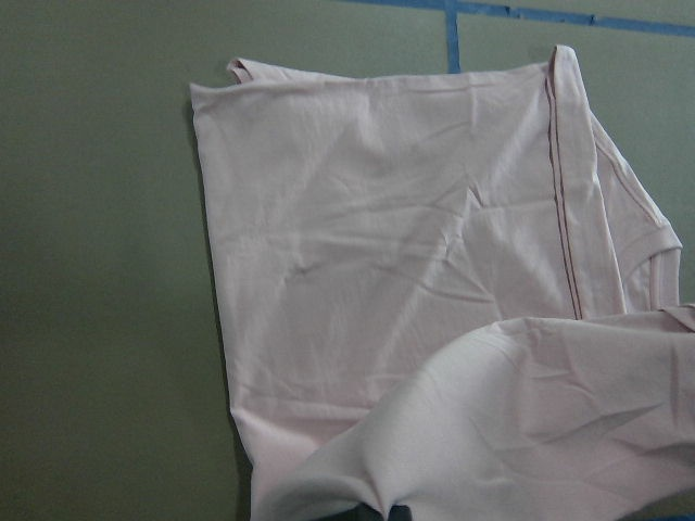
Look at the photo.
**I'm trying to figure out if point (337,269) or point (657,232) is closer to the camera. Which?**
Point (337,269) is nearer.

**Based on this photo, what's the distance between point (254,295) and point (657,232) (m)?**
0.321 meters or so.

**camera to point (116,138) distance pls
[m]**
Depth: 0.341 meters.

